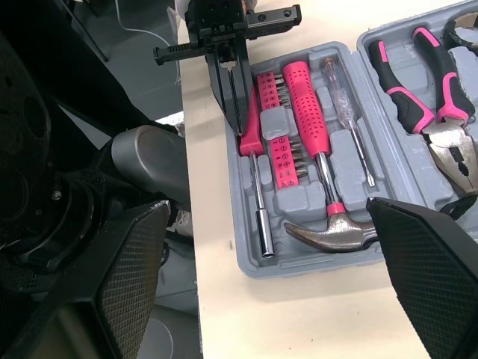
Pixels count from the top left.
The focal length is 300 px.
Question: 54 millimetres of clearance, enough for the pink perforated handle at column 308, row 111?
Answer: yes

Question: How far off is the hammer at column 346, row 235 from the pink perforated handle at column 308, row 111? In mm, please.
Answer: 104 millimetres

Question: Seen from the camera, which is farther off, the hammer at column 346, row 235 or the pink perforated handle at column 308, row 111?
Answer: the pink perforated handle

